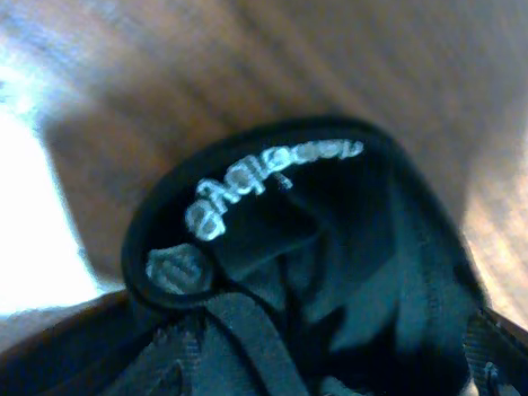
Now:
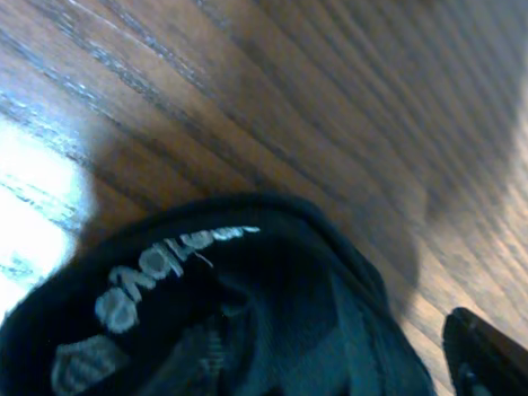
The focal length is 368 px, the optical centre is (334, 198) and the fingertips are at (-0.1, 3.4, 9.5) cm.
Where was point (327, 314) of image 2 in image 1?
[385, 245]
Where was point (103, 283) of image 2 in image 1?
[191, 195]
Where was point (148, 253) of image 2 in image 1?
[233, 169]
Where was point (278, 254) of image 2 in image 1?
[350, 180]
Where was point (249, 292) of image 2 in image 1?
[322, 217]
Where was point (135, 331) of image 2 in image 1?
[220, 240]
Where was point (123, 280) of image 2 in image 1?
[210, 192]
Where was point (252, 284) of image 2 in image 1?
[324, 209]
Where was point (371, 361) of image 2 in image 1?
[423, 289]
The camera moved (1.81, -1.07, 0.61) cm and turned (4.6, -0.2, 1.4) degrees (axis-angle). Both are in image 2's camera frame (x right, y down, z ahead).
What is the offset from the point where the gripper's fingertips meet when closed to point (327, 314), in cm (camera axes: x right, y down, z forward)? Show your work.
Match in image 1: (385, 245)
Lens distortion: small
With the camera's turn undone = (385, 245) rotated by (-4.6, 0.2, -1.4) degrees = (389, 274)
Disparity in x = 389 − 327 = 62 px
Pixels from centre = 389 − 334 = 55 px
Depth = (focal length × move right − pixels from centre × move ahead) / disparity = (368 × 1.81 − 55 × 0.61) / 62 = (666.08 − 33.55) / 62 = 632.53 / 62 = 10.2 cm
Right of the camera = (x − centre x) × depth / focal length = (327 − 334) × 10.2 / 368 = -0.2 cm
Down from the camera = (y − centre y) × depth / focal length = (314 − 198) × 10.2 / 368 = 3.2 cm
Offset = (right, down, depth) − fingertips = (-0.2, 3.2, 10.2) − (-0.1, 3.4, 9.5) = (-0.1, -0.2, 0.7) cm
Between the fingers? maybe
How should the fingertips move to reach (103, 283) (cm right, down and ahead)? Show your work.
Match in image 1: (191, 195)
Lens distortion: small
With the camera's turn undone = (191, 195) rotated by (-4.6, 0.2, -1.4) degrees = (192, 228)
Disparity in x = 192 − 103 = 89 px
Pixels from centre = 192 − 334 = -142 px
Depth = (focal length × move right − pixels from centre × move ahead) / disparity = (368 × 1.81 − (-142) × 0.61) / 89 = (666.08 − (-86.62)) / 89 = 752.7 / 89 = 8.5 cm
Right of the camera = (x − centre x) × depth / focal length = (103 − 334) × 8.5 / 368 = -5.3 cm
Down from the camera = (y − centre y) × depth / focal length = (283 − 198) × 8.5 / 368 = 2.0 cm
Offset = (right, down, depth) − fingertips = (-5.3, 2.0, 8.5) − (-0.1, 3.4, 9.5) = (-5.2, -1.4, -1.0) cm
Between the fingers? no
